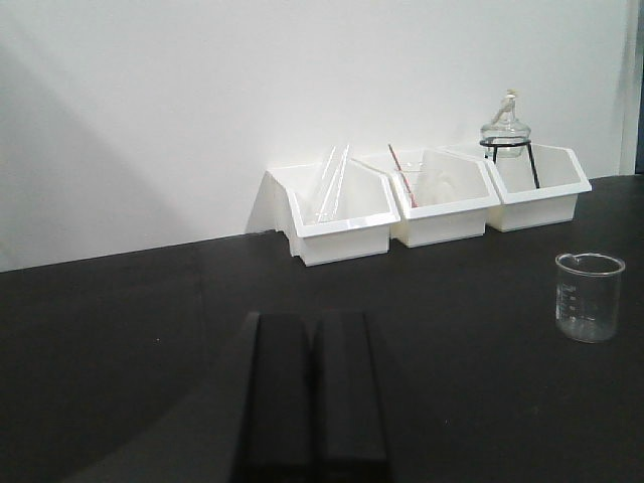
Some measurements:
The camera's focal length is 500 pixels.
Need the farther of point (566, 245) and point (206, 348) from the camera.
Answer: point (566, 245)
Which one is closer up, point (603, 362) or point (84, 165)?
Answer: point (603, 362)
Give the 3D distance separating point (186, 87) and point (603, 362). A rough figure will do.
Answer: around 0.67 meters
How far back from the lens is point (186, 87)? A rough figure will do.
Answer: around 0.80 meters
